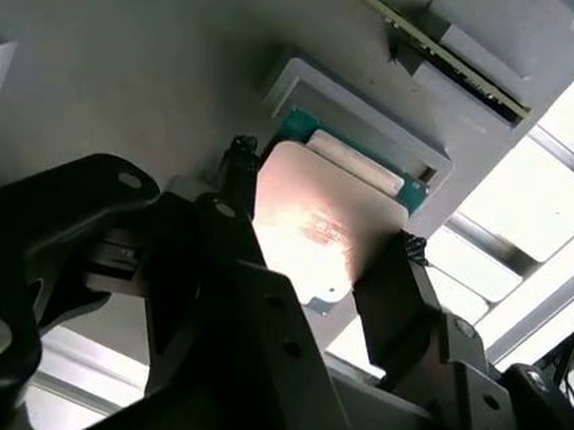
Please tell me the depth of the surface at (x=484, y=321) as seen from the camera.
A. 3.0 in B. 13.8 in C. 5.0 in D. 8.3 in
D. 8.3 in
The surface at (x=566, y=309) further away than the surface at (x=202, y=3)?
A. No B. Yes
B. Yes
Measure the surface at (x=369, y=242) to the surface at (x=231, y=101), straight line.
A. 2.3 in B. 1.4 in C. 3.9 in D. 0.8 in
A. 2.3 in
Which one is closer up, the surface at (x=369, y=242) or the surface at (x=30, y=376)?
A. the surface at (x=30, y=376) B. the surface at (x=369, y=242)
A. the surface at (x=30, y=376)
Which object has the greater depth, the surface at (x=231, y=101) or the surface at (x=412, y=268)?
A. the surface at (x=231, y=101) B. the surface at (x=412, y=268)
A. the surface at (x=231, y=101)
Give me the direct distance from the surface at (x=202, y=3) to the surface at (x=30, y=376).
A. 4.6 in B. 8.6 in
A. 4.6 in
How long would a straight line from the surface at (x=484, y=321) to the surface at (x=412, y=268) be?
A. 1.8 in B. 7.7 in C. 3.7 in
C. 3.7 in
